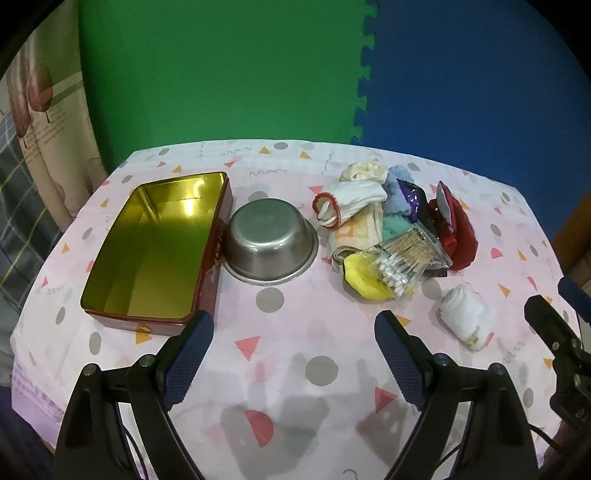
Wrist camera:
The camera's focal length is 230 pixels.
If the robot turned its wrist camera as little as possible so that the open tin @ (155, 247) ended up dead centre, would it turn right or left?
left
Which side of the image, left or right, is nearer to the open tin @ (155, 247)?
left
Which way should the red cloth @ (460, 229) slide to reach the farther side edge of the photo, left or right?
left
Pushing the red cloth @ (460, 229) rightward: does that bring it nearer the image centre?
no
